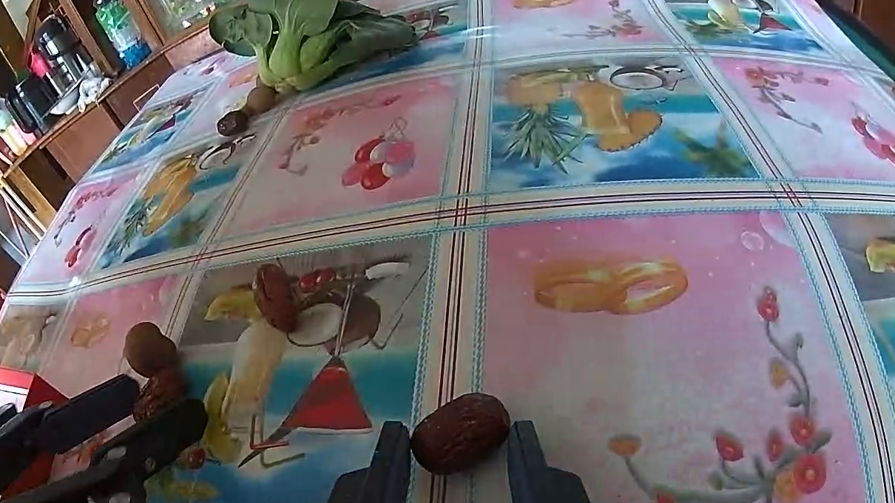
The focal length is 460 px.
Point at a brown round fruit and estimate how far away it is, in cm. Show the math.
Position in the image: (453, 439)
Edges: (419, 462), (502, 405)
Span in the image = sqrt((502 - 419)^2 + (462 - 405)^2) = 101 px
True span: about 2.7 cm
Distance from the camera = focal length * true span / span in the image = 460 * 2.7 / 101 = 12.3 cm
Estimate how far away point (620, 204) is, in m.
0.16
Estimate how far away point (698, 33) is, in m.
0.24
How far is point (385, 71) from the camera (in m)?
0.28
